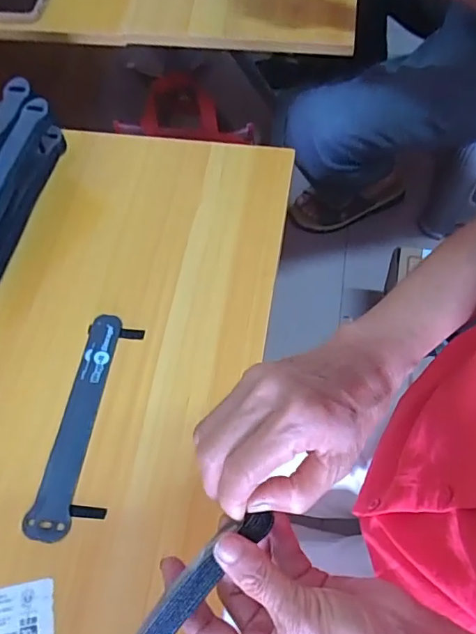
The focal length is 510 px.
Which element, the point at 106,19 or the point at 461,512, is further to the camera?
the point at 106,19

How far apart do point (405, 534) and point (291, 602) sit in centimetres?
18.7

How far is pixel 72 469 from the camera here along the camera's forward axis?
1.412 feet

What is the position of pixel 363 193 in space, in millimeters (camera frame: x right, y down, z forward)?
(280, -267, 1113)

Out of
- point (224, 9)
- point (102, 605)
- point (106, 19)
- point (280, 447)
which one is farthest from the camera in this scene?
point (106, 19)

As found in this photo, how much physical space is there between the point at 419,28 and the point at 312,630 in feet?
3.62

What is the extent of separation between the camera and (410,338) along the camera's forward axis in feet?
0.95

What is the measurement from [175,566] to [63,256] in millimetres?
369

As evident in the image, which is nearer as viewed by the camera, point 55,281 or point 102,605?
point 102,605

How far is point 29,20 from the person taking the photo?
71.6 centimetres

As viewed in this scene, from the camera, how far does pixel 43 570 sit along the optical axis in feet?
1.28

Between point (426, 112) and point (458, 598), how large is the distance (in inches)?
24.64

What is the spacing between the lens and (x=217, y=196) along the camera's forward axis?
0.55 meters

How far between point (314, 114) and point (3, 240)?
1.433 feet

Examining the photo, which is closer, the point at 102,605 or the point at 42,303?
the point at 102,605

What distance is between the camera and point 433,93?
71.7 cm

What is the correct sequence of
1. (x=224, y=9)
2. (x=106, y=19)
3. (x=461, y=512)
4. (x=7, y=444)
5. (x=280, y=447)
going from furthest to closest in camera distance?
(x=106, y=19) → (x=224, y=9) → (x=7, y=444) → (x=461, y=512) → (x=280, y=447)

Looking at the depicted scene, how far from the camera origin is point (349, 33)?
0.67 meters

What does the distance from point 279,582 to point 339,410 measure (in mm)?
87

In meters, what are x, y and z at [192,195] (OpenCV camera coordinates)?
(-0.045, -0.126, 0.556)

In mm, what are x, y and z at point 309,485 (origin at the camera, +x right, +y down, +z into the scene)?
(36, 84, 243)

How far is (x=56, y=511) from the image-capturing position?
412 mm

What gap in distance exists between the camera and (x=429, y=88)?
72.0 cm
